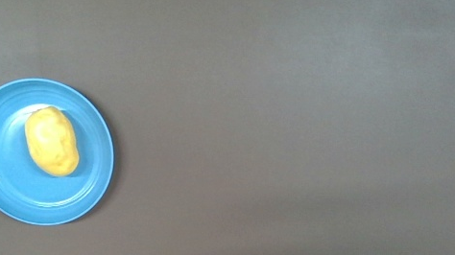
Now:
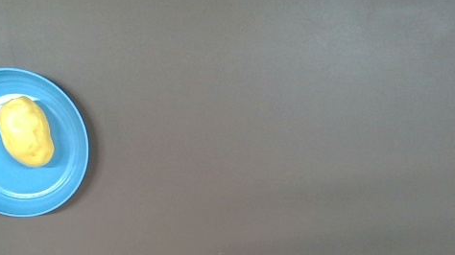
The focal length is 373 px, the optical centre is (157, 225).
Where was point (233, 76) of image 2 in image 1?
[257, 92]
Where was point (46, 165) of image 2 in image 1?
[70, 174]
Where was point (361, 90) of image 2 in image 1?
[380, 109]
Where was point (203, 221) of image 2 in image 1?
[222, 233]
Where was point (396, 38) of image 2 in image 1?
[416, 60]
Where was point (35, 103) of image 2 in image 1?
[63, 113]
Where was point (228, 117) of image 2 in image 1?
[251, 132]
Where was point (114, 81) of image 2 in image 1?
[140, 94]
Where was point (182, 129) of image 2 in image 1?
[205, 143]
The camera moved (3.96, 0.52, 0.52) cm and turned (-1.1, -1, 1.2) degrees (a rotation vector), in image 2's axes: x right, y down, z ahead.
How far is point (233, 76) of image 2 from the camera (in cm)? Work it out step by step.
In image 1: (257, 92)
Lens distortion: small
Without the rotation = (257, 92) rotated by (1.1, 1, -1.2) degrees = (262, 81)
Parallax in x = 262 - 233 = 29 px
Pixels from centre = 262 - 157 = 105 px
Depth = (focal length × move right - pixels from centre × move ahead) / parallax = (373 × 3.96 - 105 × 0.52) / 29 = (1477.08 - 54.6) / 29 = 1422.48 / 29 = 49.1 cm
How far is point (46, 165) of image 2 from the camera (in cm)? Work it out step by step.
In image 1: (70, 174)
Lens distortion: small
Without the rotation = (70, 174) rotated by (1.1, 1, -1.2) degrees = (75, 169)
Parallax in x = 75 - 46 = 29 px
Pixels from centre = 75 - 157 = -82 px
Depth = (focal length × move right - pixels from centre × move ahead) / parallax = (373 × 3.96 - (-82) × 0.52) / 29 = (1477.08 - (-42.64)) / 29 = 1519.72 / 29 = 52.4 cm
